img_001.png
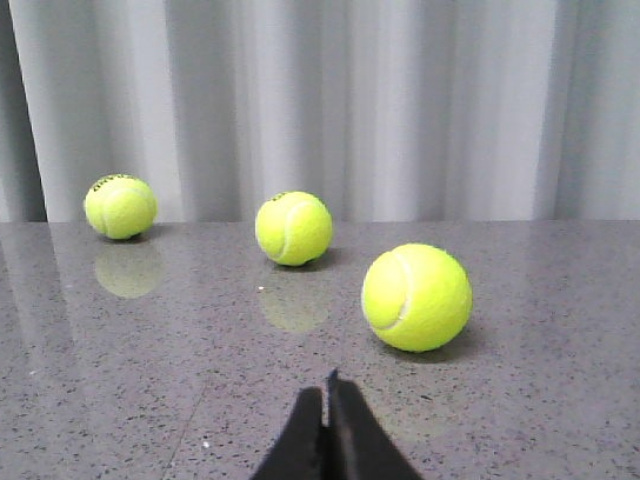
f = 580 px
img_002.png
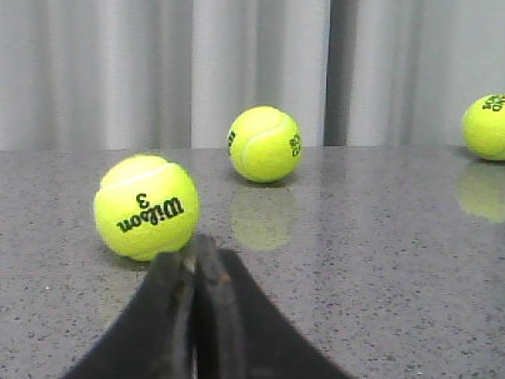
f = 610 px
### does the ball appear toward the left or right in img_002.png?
Left

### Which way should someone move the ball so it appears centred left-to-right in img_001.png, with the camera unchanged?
Left

